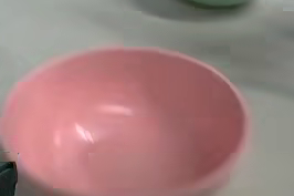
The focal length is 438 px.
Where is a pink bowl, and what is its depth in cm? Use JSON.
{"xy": [125, 129], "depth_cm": 28.6}
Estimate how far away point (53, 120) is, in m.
0.286
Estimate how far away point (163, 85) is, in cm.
29.2
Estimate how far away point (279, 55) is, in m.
0.371
